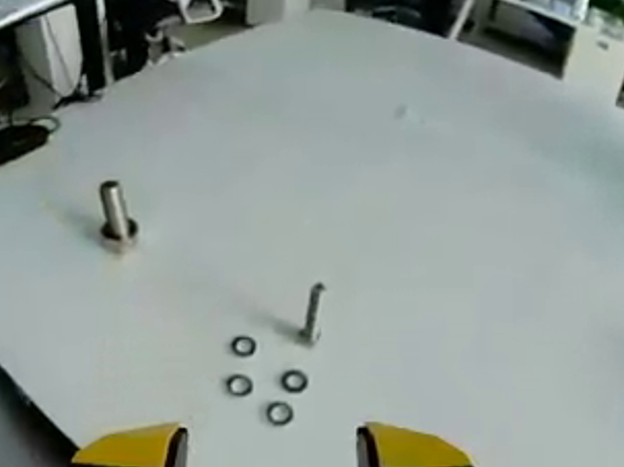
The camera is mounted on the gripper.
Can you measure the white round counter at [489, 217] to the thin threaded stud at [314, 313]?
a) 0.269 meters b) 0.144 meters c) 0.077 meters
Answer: a
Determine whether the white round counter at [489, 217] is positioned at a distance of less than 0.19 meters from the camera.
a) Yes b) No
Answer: b
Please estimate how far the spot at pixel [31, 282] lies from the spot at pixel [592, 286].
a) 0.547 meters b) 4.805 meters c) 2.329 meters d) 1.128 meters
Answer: a
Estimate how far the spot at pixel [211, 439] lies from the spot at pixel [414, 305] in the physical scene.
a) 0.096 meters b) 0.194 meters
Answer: b
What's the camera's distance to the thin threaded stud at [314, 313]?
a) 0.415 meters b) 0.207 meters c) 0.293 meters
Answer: c
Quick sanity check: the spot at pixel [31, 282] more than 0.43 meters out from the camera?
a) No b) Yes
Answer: a
